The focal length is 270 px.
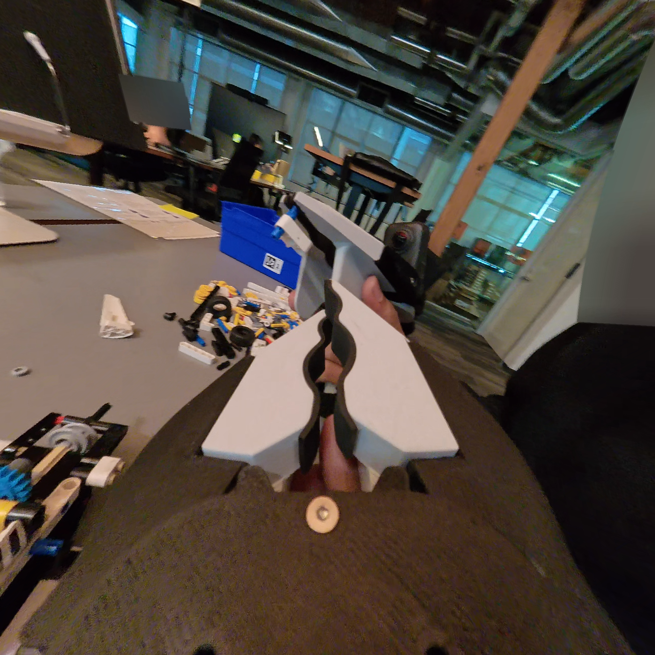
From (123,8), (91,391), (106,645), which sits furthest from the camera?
(123,8)

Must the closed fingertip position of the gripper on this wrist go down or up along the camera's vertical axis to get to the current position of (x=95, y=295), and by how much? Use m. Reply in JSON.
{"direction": "up", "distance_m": 0.022}

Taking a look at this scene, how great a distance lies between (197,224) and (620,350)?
0.80 m

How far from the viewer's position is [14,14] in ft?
0.93

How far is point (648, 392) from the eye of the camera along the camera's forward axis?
185 mm

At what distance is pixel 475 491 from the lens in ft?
0.19

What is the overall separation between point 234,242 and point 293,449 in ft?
1.92

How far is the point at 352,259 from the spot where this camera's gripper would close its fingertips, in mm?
41

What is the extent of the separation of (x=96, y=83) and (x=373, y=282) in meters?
0.48

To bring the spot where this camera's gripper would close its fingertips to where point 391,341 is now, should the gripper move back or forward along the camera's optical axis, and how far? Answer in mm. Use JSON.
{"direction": "back", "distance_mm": 52}

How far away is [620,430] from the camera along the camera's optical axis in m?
0.19

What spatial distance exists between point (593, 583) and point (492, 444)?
191mm

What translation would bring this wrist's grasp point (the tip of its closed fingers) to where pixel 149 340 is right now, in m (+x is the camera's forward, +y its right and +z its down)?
(0.132, -0.184, 0.028)

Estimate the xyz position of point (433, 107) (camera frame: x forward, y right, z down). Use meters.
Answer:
(4.784, 1.838, -3.834)

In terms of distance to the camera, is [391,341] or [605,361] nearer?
[391,341]

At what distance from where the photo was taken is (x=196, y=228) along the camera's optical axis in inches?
26.91

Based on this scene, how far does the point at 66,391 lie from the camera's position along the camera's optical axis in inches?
8.08

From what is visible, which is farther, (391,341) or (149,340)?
(149,340)

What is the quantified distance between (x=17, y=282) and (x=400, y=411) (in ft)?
1.33

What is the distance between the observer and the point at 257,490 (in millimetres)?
57

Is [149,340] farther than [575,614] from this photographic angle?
Yes

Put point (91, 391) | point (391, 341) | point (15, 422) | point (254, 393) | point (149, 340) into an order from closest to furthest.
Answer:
1. point (254, 393)
2. point (391, 341)
3. point (15, 422)
4. point (91, 391)
5. point (149, 340)

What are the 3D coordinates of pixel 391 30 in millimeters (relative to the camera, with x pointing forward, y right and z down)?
(3591, 831, -3881)

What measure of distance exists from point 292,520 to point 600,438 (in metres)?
0.25

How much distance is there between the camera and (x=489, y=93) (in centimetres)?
336.1

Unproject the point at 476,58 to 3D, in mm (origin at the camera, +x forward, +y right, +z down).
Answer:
(3195, 1727, -3127)

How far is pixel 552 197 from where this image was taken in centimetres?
471.9
